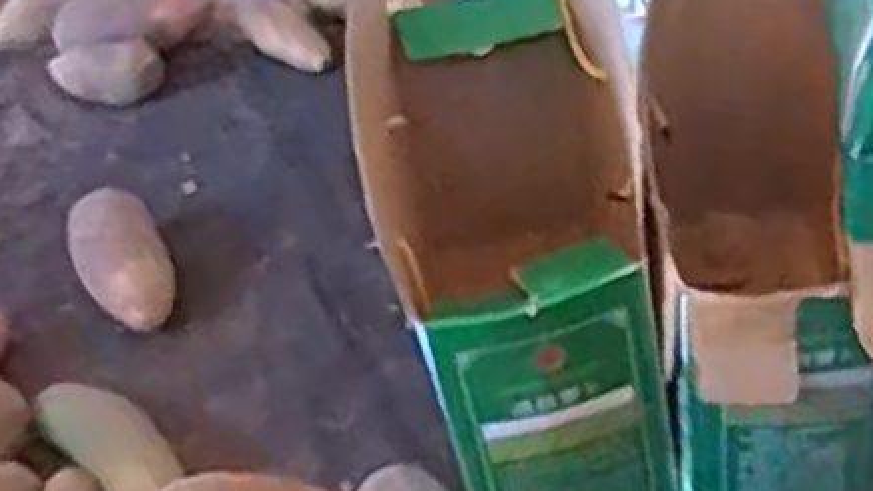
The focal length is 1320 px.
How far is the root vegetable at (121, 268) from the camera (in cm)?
120.6
